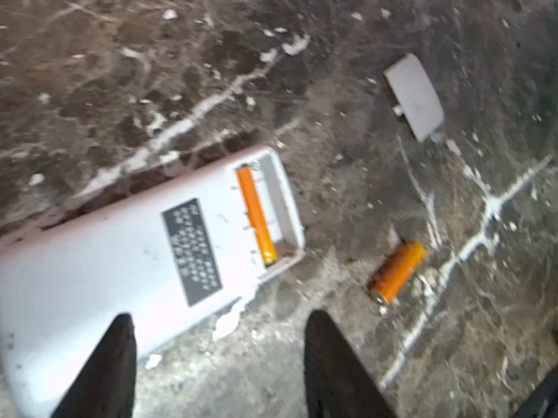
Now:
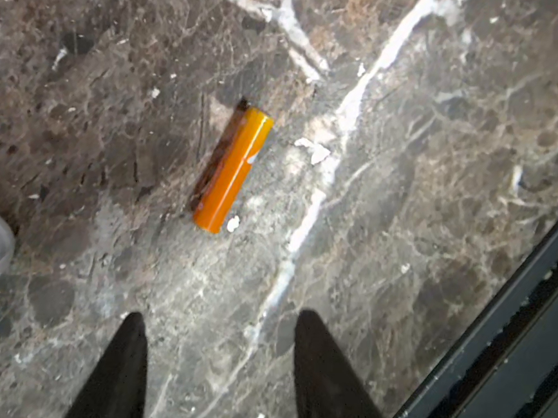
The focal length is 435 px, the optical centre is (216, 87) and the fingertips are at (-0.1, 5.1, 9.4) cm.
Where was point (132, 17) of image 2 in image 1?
[372, 159]
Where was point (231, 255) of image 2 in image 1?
[377, 330]
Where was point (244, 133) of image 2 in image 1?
[409, 253]
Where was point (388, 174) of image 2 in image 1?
[454, 325]
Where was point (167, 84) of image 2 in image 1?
[377, 205]
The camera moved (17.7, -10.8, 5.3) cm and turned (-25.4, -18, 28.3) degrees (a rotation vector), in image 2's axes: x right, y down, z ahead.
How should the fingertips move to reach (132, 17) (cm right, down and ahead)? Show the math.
Same point in image 1: (372, 159)
Lens distortion: small
With the camera's turn undone = (372, 159) rotated by (25.4, 18, -28.3) degrees = (535, -186)
Shift in x = 535 - 132 = 403 px
Pixels from centre = 535 - 216 = 319 px
Depth = (focal length · move right - pixels from centre · move ahead) / shift = (435 · 17.7 - 319 · 5.3) / 403 = (7699.5 - 1690.7) / 403 = 6008.8 / 403 = 14.9 cm
Right of the camera ≈ -2.9 cm
Down from the camera ≈ -2.2 cm
From the fingertips = (right, down, depth) - fingertips = (-2.9, -2.2, 14.9) - (-0.1, 5.1, 9.4) = (-2.8, -7.3, 5.5) cm
Between the fingers? no
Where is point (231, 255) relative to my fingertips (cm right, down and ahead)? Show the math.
Same point in image 1: (377, 330)
Lens distortion: small
With the camera's turn undone = (377, 330) rotated by (25.4, 18, -28.3) degrees = (594, 0)
Shift in x = 594 - 231 = 363 px
Pixels from centre = 594 - 216 = 378 px
Depth = (focal length · move right - pixels from centre · move ahead) / shift = (435 · 17.7 - 378 · 5.3) / 363 = (7699.5 - 2003.4) / 363 = 5696.1 / 363 = 15.7 cm
Right of the camera ≈ 0.5 cm
Down from the camera ≈ 5.7 cm
From the fingertips = (right, down, depth) - fingertips = (0.5, 5.7, 15.7) - (-0.1, 5.1, 9.4) = (0.6, 0.6, 6.3) cm
Between the fingers? no
